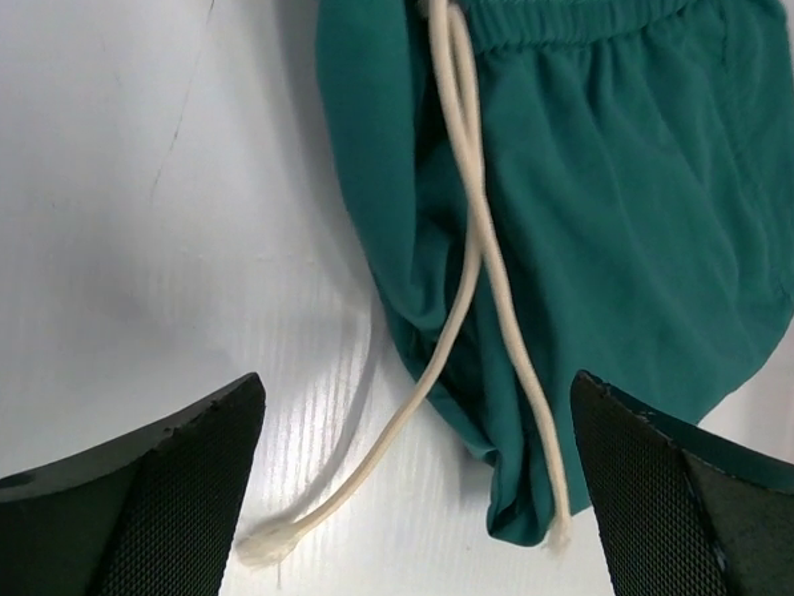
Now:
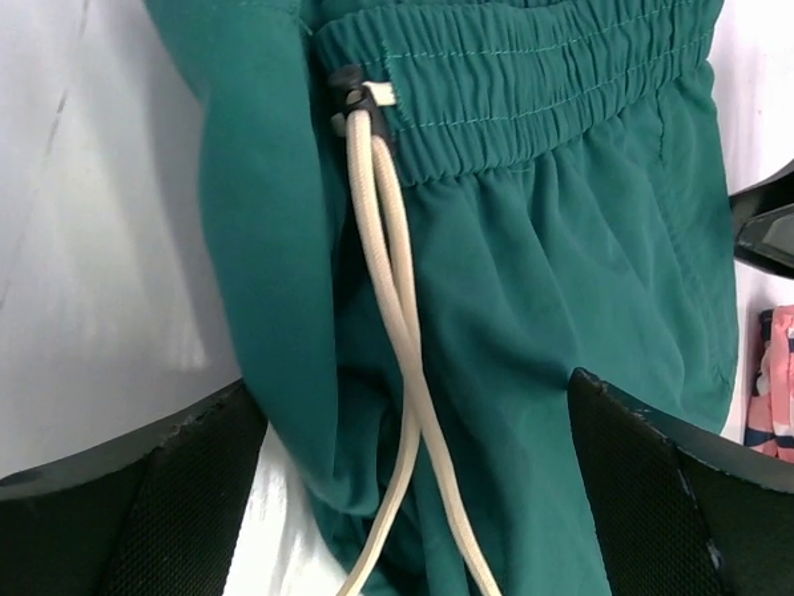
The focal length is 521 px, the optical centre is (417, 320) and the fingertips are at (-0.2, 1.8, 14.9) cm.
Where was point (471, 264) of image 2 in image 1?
[528, 118]
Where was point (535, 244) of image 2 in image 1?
[585, 113]
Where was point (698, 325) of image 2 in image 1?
[757, 231]
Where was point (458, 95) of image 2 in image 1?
out of view
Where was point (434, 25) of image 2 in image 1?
out of view
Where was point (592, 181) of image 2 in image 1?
[648, 75]
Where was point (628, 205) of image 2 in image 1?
[683, 100]
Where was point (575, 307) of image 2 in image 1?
[622, 176]
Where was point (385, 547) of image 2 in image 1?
[447, 365]
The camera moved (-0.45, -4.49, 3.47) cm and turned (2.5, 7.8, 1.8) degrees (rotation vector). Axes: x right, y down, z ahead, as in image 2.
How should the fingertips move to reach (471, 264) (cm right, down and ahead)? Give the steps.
Same point in image 1: (528, 118)
Lens distortion: small
Without the rotation = (528, 118) rotated by (-2.5, -7.8, -1.8) degrees = (449, 145)
Parallax in y = 145 - 264 = -119 px
Pixels from centre = 145 - 320 = -175 px
Depth = (focal length * move down - pixels from centre * move ahead) / parallax = (521 * (-4.49) - (-175) * 3.47) / (-119) = (-2339.29 - (-607.25)) / (-119) = -1732.04 / (-119) = 14.6 cm
Right of the camera = (x - centre x) * depth / focal length = (471 - 417) * 14.6 / 521 = 1.5 cm
Down from the camera = (y - centre y) * depth / focal length = (264 - 320) * 14.6 / 521 = -1.6 cm
From the fingertips = (right, down, depth) - fingertips = (1.5, -1.6, 14.6) - (-0.2, 1.8, 14.9) = (1.7, -3.4, -0.3) cm
Would the fingertips close on that exact spot? no
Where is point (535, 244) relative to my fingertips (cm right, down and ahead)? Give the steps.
Same point in image 1: (585, 113)
Lens distortion: small
Without the rotation = (585, 113) rotated by (-2.5, -7.8, -1.8) degrees = (502, 141)
Parallax in y = 141 - 244 = -103 px
Pixels from centre = 141 - 320 = -179 px
Depth = (focal length * move down - pixels from centre * move ahead) / parallax = (521 * (-4.49) - (-179) * 3.47) / (-103) = (-2339.29 - (-621.13)) / (-103) = -1718.16 / (-103) = 16.7 cm
Right of the camera = (x - centre x) * depth / focal length = (535 - 417) * 16.7 / 521 = 3.8 cm
Down from the camera = (y - centre y) * depth / focal length = (244 - 320) * 16.7 / 521 = -2.4 cm
From the fingertips = (right, down, depth) - fingertips = (3.8, -2.4, 16.7) - (-0.2, 1.8, 14.9) = (4.0, -4.2, 1.8) cm
Would the fingertips close on that exact spot? no
